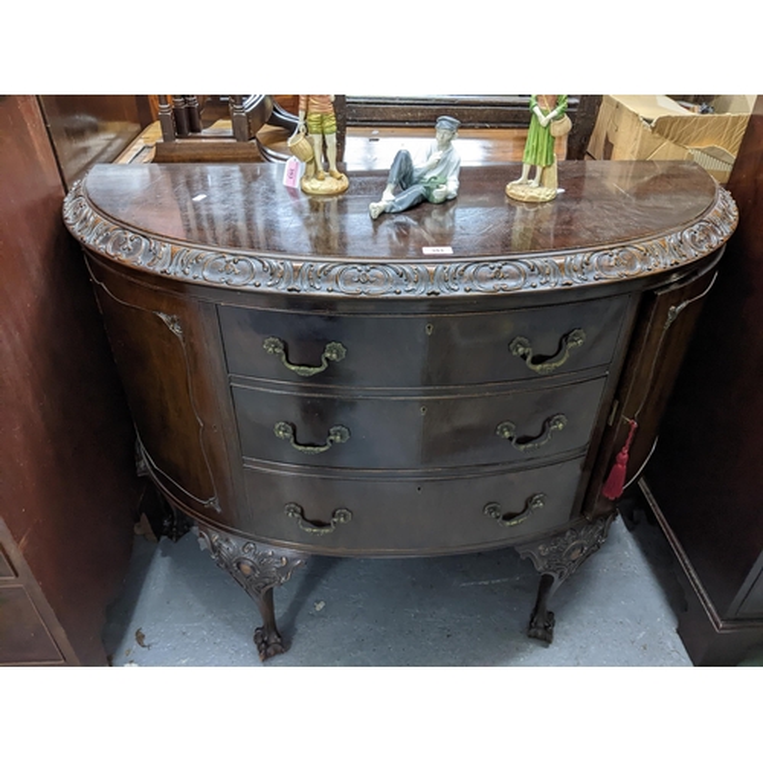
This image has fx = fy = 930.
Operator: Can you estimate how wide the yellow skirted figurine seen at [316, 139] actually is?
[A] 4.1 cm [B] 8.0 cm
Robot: [B]
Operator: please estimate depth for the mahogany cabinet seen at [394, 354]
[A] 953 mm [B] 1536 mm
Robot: [B]
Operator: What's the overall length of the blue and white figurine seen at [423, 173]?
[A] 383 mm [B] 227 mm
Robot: [B]
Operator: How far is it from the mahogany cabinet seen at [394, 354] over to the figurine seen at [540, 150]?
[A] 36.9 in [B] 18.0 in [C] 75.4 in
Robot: [B]
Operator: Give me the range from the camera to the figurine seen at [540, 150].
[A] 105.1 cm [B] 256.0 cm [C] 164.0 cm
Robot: [C]
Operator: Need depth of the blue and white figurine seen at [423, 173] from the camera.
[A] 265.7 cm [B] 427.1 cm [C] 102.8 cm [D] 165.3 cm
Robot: [D]
